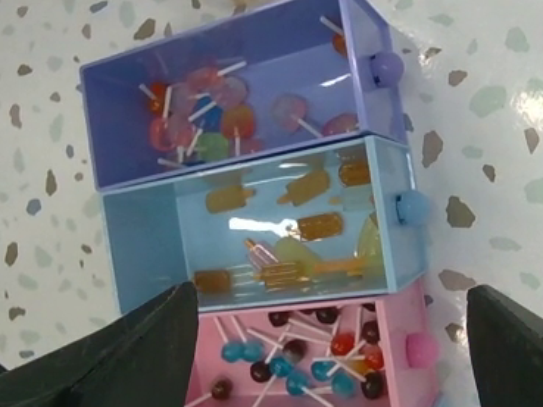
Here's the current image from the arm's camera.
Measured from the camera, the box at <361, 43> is 28.2 cm away.
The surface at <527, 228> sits 30.2 cm from the camera.
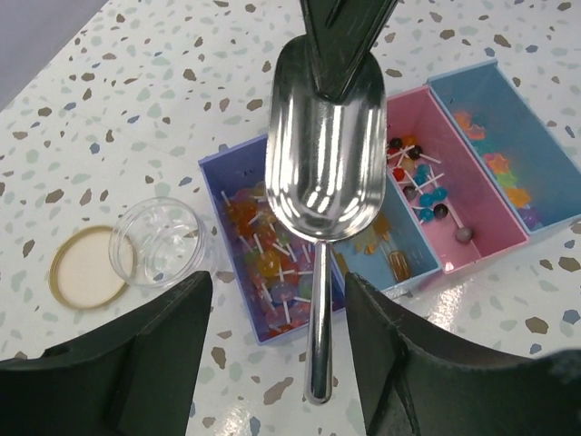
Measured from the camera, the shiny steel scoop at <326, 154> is 17.3 cm away.
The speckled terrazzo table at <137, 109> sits 43.8 cm from the camera.
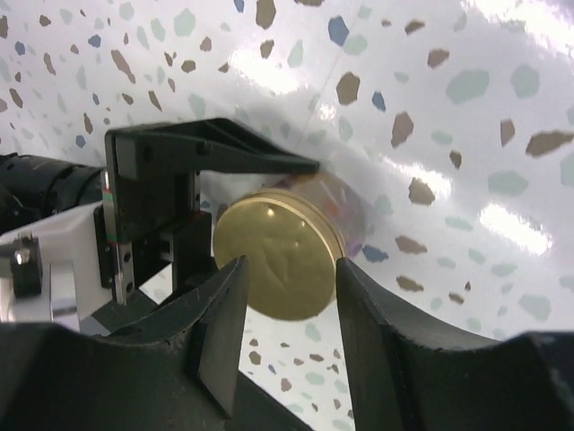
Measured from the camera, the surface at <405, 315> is 8.3 cm away.
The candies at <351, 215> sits 24.4 cm from the camera.
